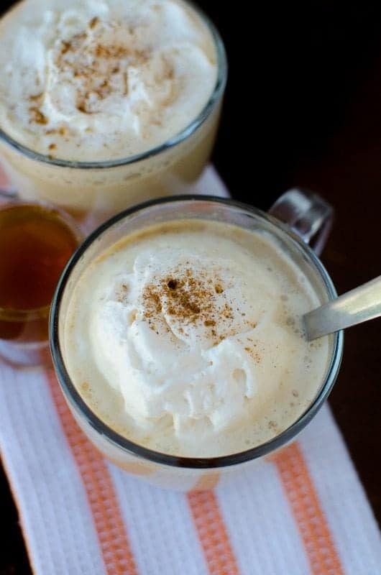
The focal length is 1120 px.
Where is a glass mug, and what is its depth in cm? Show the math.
Location: (203, 209)
Edge pixels: (127, 470), (291, 190)
Size in pixels = √((291 - 127)² + (470 - 190)²) = 324 px
Physical size ≈ 10.4 cm
Distance = focal length × physical size / size in pixels = 1120 × 10.4 / 324 = 36.0 cm
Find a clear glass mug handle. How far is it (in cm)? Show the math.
Location: (305, 215)
Edge pixels: (282, 194), (327, 236)
Size in pixels = √((327 - 282)² + (236 - 194)²) = 62 px
Physical size ≈ 2.2 cm
Distance = focal length × physical size / size in pixels = 1120 × 2.2 / 62 = 39.7 cm
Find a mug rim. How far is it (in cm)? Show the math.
Location: (148, 451)
Edge pixels: (51, 313), (331, 387)
Size in pixels = √((331 - 51)² + (387 - 313)²) = 290 px
Physical size ≈ 8.7 cm
Distance = focal length × physical size / size in pixels = 1120 × 8.7 / 290 = 33.6 cm
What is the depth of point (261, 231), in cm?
37.7
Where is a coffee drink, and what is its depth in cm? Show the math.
Location: (195, 338)
Edge pixels: (65, 317), (326, 360)
Size in pixels = √((326 - 65)² + (360 - 317)²) = 265 px
Physical size ≈ 8.1 cm
Distance = focal length × physical size / size in pixels = 1120 × 8.1 / 265 = 34.2 cm
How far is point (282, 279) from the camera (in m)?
0.37
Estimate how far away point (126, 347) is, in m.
0.34
